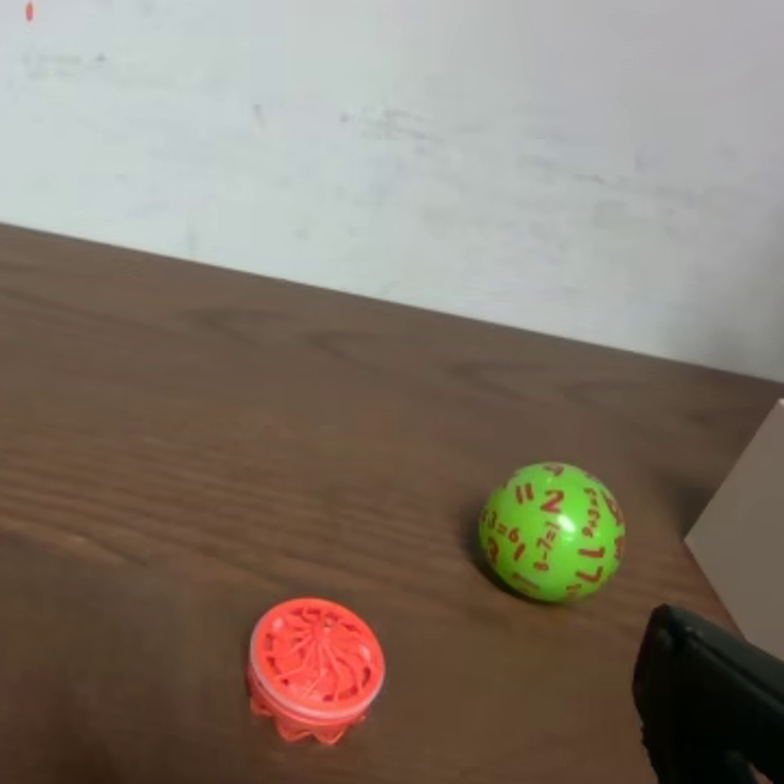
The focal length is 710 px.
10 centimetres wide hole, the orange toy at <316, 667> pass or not Yes
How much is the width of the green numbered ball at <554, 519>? 6.4 centimetres
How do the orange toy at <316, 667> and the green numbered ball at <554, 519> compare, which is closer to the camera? The orange toy
